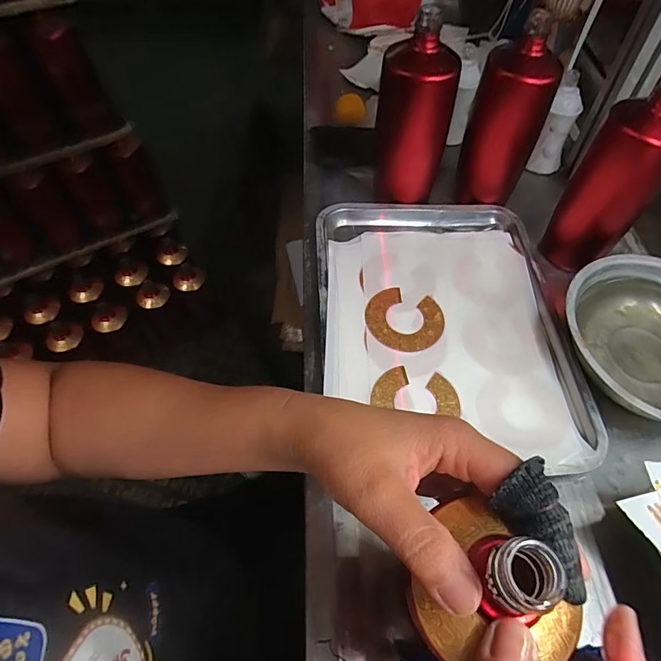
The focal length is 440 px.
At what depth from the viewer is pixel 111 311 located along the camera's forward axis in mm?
1109

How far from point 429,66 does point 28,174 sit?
0.867m

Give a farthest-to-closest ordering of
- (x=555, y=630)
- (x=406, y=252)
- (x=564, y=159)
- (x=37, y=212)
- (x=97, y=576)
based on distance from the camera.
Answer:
(x=37, y=212) → (x=564, y=159) → (x=406, y=252) → (x=97, y=576) → (x=555, y=630)

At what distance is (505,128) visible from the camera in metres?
0.502

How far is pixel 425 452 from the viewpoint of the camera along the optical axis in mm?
197

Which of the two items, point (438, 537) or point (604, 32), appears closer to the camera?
point (438, 537)

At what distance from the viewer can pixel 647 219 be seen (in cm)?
68.2

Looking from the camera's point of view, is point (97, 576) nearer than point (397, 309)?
Yes

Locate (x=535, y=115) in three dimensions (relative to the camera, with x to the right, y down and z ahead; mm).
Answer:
(233, -240, 491)

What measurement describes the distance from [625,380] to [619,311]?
0.275 ft

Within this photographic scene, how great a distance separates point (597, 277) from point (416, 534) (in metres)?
0.412

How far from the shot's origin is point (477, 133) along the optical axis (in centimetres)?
52.2

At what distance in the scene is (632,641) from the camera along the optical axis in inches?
6.13

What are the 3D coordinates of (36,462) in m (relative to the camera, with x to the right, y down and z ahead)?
(-0.189, 0.087, 0.295)

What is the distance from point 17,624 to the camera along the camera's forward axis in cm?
19.0

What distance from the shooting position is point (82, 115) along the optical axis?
3.119ft

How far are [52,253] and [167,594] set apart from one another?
98.5 centimetres

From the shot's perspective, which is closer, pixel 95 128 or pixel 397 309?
pixel 397 309

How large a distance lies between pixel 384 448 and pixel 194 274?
1002mm

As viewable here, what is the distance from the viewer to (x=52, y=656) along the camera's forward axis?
0.654 feet

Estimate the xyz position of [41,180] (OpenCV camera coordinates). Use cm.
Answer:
(-59.2, -30.5, 98.0)

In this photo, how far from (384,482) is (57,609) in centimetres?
17.1

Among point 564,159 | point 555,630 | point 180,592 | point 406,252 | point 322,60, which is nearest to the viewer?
point 555,630
